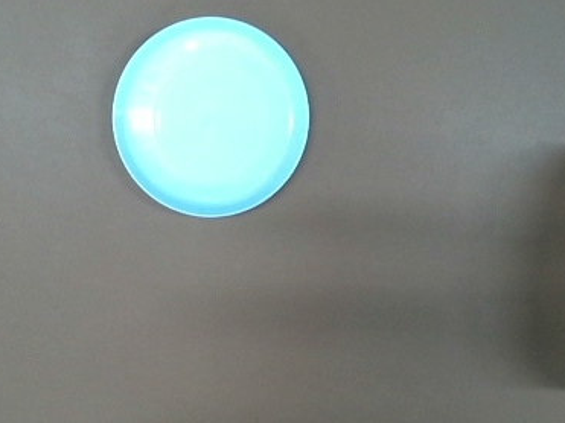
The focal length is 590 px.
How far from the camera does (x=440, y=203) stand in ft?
2.019

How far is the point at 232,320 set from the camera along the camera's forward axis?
597 mm

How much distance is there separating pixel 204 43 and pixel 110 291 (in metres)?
0.259

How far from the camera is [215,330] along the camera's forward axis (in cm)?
59.5

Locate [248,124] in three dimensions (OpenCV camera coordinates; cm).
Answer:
(-3.3, -8.4, 57.4)

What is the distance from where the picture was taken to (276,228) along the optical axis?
0.594 m

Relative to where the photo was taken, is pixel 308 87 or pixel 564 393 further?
pixel 564 393

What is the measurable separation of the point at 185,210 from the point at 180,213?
17 mm

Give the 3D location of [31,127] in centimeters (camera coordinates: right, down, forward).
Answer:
(-24.3, -8.2, 55.2)

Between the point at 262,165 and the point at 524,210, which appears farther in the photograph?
the point at 524,210

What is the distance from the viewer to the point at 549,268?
0.638 m

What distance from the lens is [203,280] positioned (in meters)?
0.589

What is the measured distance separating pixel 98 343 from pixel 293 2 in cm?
38.6

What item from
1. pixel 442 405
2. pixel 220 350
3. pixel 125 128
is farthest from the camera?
pixel 442 405

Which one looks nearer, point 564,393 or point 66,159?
point 66,159

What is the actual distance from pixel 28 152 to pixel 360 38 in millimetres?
339

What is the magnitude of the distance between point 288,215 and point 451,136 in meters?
0.179

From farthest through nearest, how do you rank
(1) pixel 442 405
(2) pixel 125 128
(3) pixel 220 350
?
(1) pixel 442 405, (3) pixel 220 350, (2) pixel 125 128

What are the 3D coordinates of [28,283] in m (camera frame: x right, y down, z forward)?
(-0.255, 0.072, 0.564)

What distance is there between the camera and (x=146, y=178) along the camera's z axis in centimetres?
56.1

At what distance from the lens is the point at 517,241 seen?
630 mm

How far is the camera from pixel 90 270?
572 mm

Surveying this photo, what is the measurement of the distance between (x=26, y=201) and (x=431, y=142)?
404 millimetres
